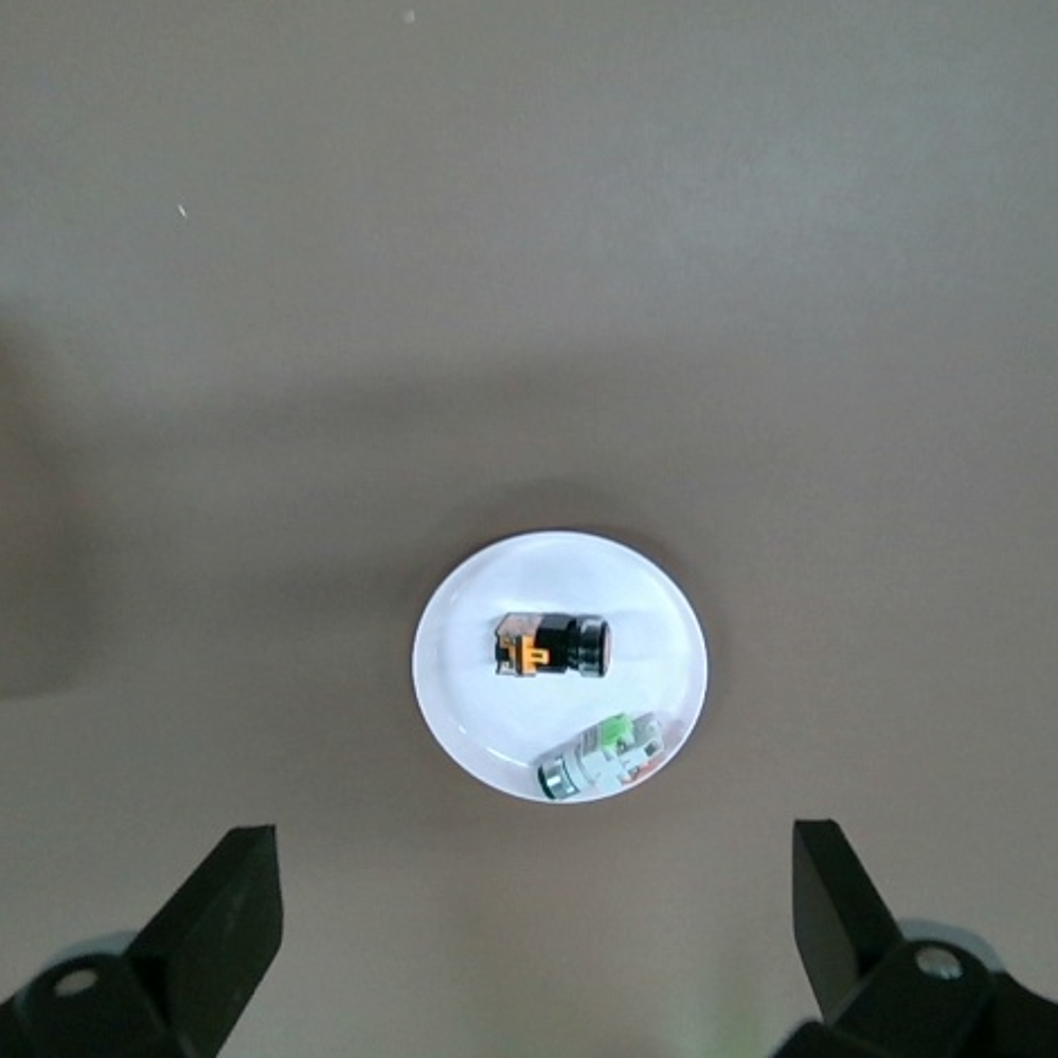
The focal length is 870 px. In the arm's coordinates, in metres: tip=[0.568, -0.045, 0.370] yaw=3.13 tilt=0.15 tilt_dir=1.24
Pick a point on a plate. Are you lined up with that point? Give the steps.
Plate: pixel (500, 721)
Going straight down, the gripper lands at: (596, 464)
Error right in the image ≈ -0.063 m
Error up in the image ≈ -0.169 m
Image right, in the arm's axes = (cos(yaw), sin(yaw)) = (cos(3.13), sin(3.13)) = (-1.000, 0.012)
Image up, in the arm's axes = (-sin(yaw), cos(yaw)) = (-0.012, -1.000)
Move = error right · image right + error up · image up = -0.063 · (-1.000, 0.012) + (-0.169) · (-0.012, -1.000) = (0.065, 0.168) m
New position = tip + move = (0.568, -0.045) + (0.065, 0.168) = (0.633, 0.123) m
Length of the move = √(0.065² + 0.168²) = 0.180 m
Lined up (within 0.02 m)? 0.180 ≥ 0.02, so no
